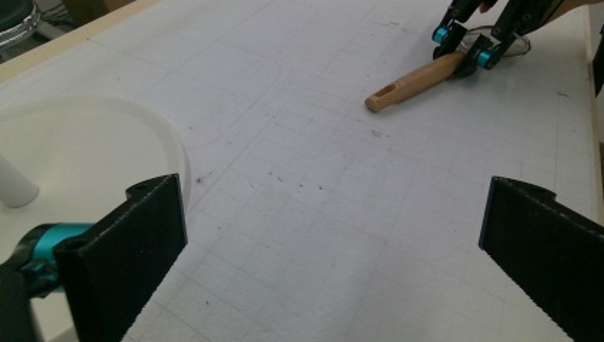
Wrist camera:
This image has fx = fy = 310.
<question>Is the spot at (569, 96) at less than 0.5 metres from the camera?</question>
<answer>yes</answer>
<question>Is the spot at (238, 184) at less than 0.1 metres from the camera?</question>
<answer>no</answer>
<question>Is the spot at (569, 124) at less than 0.1 metres from the camera?</question>
<answer>no</answer>
<question>Is the spot at (193, 181) at less than 0.5 metres from the camera?</question>
<answer>yes</answer>
<question>Is the spot at (492, 54) at less than 0.21 metres from the camera?</question>
<answer>no</answer>
<question>Is the spot at (460, 257) at less than 0.31 metres from the camera?</question>
<answer>yes</answer>
